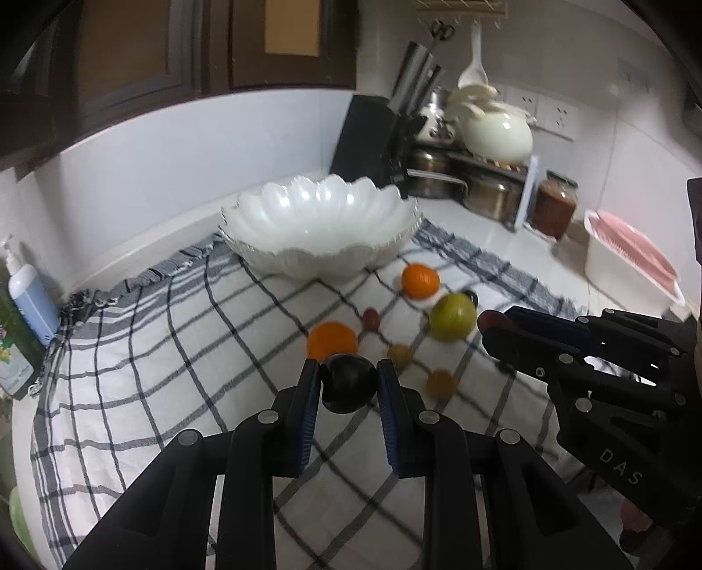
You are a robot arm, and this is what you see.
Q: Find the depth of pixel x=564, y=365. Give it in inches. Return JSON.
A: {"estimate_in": 3.1}
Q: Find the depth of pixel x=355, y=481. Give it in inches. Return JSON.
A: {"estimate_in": 6.3}
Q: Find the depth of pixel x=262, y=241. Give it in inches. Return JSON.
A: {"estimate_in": 15.2}
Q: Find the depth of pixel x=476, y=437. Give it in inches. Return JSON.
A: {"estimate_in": 2.8}
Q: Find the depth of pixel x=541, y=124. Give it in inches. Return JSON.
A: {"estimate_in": 16.6}
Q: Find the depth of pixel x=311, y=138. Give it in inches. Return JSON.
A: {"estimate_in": 19.5}
